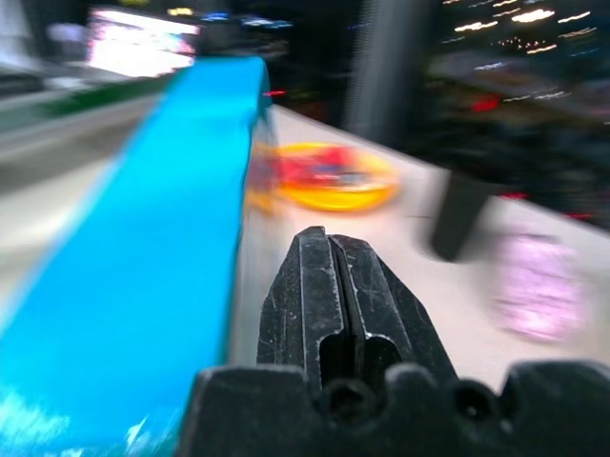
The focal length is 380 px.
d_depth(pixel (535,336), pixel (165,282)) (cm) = 21
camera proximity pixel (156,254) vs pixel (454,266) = pixel (156,254)
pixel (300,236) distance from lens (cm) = 9
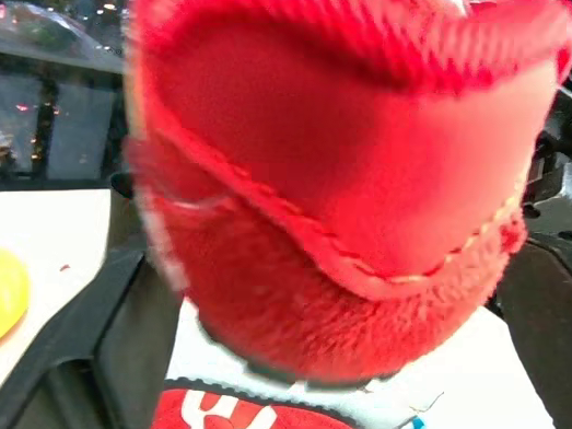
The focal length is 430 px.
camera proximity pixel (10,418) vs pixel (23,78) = pixel (10,418)
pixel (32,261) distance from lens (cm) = 39
